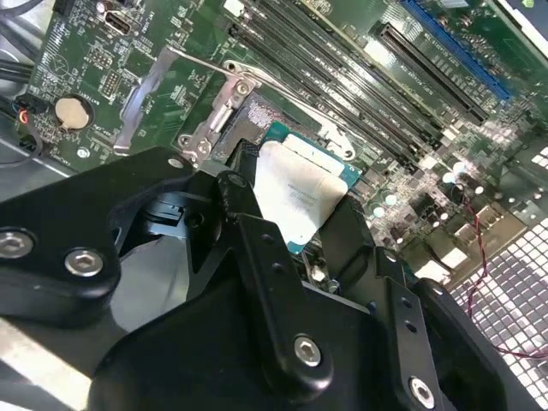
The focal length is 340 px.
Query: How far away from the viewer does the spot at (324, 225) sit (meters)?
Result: 0.158 m.
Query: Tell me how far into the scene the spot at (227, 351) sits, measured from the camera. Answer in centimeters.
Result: 6.5 cm.
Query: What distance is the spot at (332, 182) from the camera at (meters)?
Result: 0.148 m.
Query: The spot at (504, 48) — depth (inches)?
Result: 5.9 in.
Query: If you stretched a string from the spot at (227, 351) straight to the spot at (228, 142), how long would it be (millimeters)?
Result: 171 mm.
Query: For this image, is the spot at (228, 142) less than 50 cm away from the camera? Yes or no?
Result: Yes.
